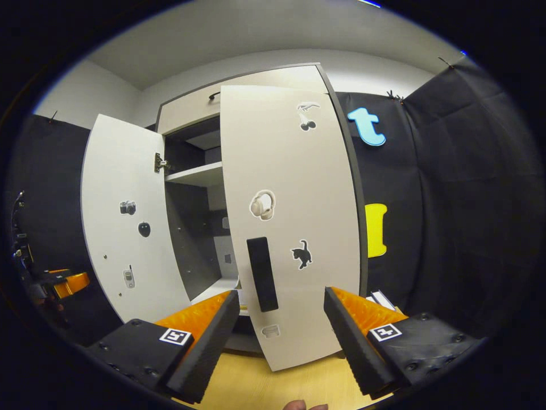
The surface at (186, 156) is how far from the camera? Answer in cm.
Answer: Approx. 57.5 cm
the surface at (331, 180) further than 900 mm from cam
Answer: No
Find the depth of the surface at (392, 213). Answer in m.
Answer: Approx. 0.867 m
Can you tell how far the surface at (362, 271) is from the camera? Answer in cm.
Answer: Approx. 35.6 cm
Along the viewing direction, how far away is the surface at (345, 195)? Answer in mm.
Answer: Approx. 358 mm
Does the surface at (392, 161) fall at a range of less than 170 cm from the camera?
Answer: Yes
